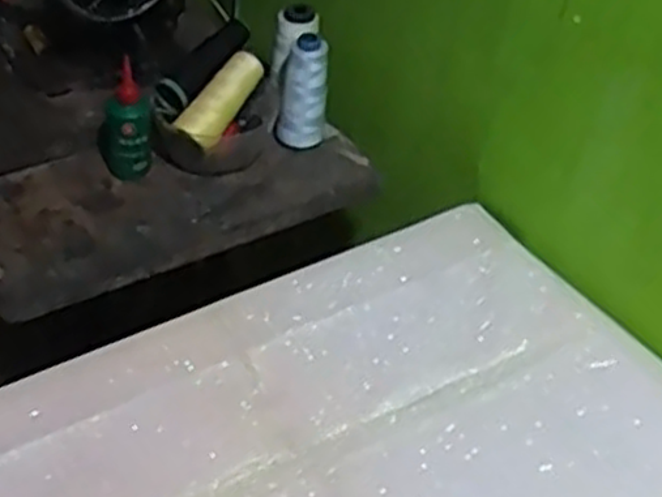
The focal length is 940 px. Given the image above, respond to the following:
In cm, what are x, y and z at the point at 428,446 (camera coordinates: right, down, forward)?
(6.5, 13.9, 68.3)

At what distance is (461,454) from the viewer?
68.0cm

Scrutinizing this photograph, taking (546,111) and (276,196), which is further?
(276,196)

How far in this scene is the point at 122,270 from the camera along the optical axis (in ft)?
2.556

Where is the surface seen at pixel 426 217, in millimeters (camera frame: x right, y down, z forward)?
(80, -28, 845)

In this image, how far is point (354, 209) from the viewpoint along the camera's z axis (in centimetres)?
90.1

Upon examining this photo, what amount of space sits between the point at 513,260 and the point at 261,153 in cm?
25.3

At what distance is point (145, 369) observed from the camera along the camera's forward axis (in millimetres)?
692

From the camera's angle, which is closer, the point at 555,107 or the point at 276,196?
the point at 555,107

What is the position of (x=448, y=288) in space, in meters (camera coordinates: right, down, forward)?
(0.091, 0.032, 0.785)

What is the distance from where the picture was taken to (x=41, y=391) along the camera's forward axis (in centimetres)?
66.1

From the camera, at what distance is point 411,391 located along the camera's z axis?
71.4 cm

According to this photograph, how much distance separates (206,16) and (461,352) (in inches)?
18.43

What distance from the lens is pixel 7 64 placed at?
925 millimetres

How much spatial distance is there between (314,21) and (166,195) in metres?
0.218

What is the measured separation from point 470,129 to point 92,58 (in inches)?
15.15

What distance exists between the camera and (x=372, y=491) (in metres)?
0.654

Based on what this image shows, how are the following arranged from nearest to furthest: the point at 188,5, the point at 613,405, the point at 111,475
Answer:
1. the point at 111,475
2. the point at 613,405
3. the point at 188,5

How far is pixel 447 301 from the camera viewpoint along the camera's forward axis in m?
0.777

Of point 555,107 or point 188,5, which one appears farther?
point 188,5

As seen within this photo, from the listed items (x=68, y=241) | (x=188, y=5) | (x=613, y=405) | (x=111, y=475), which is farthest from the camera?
(x=188, y=5)

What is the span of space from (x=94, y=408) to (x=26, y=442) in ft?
0.178
